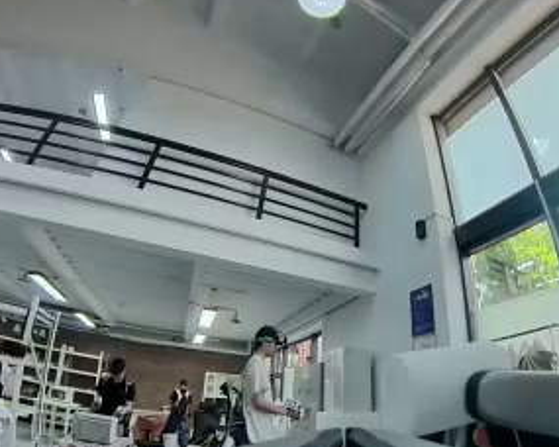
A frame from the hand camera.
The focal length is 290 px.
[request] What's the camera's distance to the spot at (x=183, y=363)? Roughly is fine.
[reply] 6.0 m
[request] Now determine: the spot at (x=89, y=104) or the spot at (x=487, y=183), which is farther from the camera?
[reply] the spot at (x=89, y=104)
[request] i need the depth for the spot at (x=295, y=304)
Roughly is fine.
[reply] 4.5 m
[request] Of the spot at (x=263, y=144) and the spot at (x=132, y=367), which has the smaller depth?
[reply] the spot at (x=263, y=144)
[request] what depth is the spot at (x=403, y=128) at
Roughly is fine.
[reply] 3.5 m
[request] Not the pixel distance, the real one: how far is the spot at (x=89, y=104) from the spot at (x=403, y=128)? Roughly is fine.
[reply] 5.5 m
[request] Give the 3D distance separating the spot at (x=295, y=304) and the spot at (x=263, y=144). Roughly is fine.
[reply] 2.4 m
